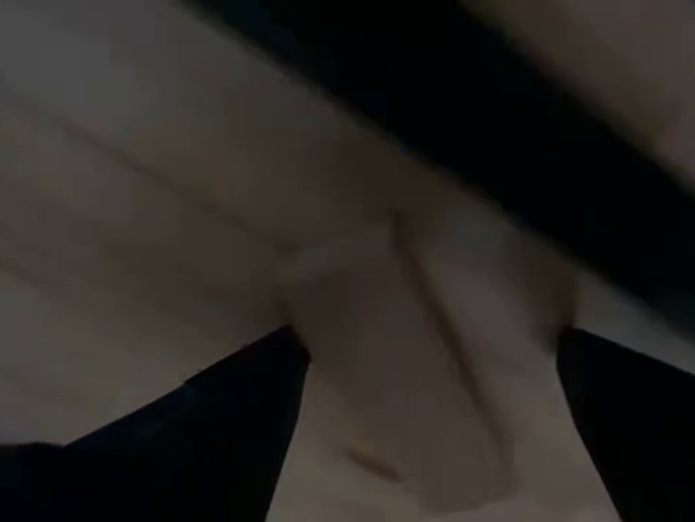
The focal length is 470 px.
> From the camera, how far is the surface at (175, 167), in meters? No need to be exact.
That's 0.09 m.
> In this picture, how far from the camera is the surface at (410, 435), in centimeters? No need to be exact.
Depth: 12 cm.
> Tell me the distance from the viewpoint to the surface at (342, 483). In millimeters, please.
The camera is 131 mm from the surface at (342, 483).
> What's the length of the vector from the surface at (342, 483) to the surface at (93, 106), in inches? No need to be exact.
My estimate is 4 in.
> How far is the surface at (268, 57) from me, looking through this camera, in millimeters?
Roughly 78 mm from the viewpoint.
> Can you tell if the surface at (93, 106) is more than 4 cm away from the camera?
Yes
